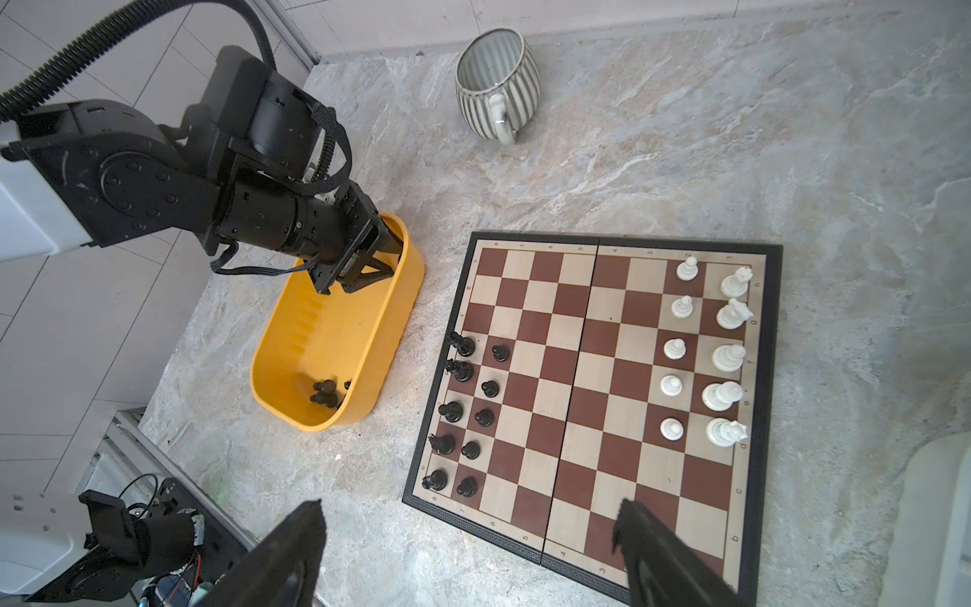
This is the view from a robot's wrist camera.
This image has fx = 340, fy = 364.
Question: What's the forward offset of the black pawn at pixel (450, 409) from the fingertips along the tool axis in centimeters?
Answer: 20.4

Question: Along the tool's pointing axis, how far past the tip is the board at pixel (564, 298) in centimeters?
Answer: 25.6

Question: Give the horizontal offset in the image from the fingertips to the board at pixel (564, 298). [centimeters] Count left as positive.
Answer: -10.1

Question: Where does the yellow tray at pixel (332, 336) sit, left or right, with respect to the gripper?
Answer: left

Question: The black pawn at pixel (450, 409) sits on which side of the fingers, left or right?
Answer: left

Question: Along the gripper's pointing direction, how far is the fingertip plane from the yellow tray at pixel (332, 336) in centimeters?
Answer: 35.0

